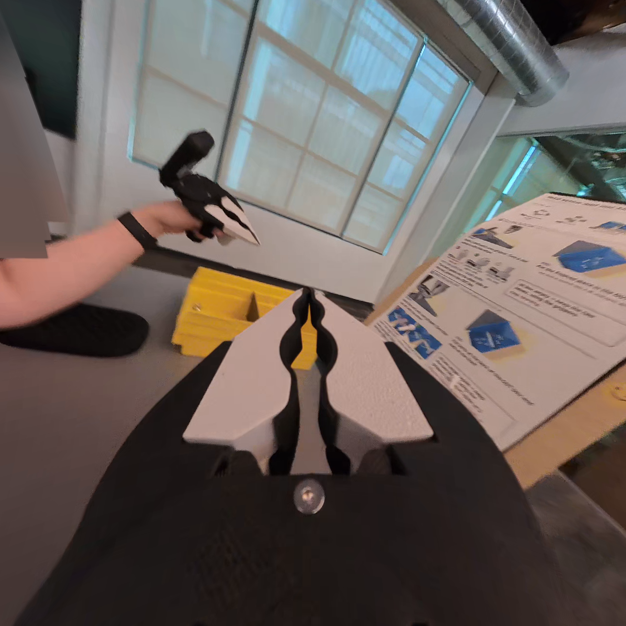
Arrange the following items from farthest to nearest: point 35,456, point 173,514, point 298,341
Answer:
point 35,456
point 298,341
point 173,514

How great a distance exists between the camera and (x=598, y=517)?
1.696 m

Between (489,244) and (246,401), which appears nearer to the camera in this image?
(246,401)

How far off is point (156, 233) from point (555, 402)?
24.00 inches

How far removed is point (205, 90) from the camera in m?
2.280

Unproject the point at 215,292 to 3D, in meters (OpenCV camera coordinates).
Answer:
(-0.241, -0.050, 0.648)

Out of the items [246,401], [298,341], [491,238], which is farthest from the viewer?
[491,238]

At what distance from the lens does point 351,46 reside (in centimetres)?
244.4

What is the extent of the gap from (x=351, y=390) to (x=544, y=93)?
12.336 ft

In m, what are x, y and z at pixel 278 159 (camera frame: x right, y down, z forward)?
(-0.352, -1.585, 2.713)

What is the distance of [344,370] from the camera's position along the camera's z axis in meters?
0.083

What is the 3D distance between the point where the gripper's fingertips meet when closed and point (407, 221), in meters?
3.699

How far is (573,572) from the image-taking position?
1.271 meters

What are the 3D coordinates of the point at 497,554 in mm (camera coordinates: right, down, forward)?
(30, 39, 43)

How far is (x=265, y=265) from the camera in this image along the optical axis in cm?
313.4

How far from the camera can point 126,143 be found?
2230 mm

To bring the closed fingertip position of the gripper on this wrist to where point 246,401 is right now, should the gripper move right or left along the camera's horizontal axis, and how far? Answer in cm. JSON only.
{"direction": "left", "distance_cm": 1.7}

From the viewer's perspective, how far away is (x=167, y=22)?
202.6cm

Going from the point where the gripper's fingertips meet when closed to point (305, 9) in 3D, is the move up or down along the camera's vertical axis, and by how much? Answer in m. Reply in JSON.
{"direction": "up", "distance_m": 2.561}

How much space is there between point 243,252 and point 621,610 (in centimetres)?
347.5

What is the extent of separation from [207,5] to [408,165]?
7.681 ft

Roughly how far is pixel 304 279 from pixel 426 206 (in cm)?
183.9

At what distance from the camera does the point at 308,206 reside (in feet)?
9.965

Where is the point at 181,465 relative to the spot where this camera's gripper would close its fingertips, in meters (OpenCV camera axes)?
(-0.028, 0.047, -0.094)

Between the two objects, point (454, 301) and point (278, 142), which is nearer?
point (454, 301)
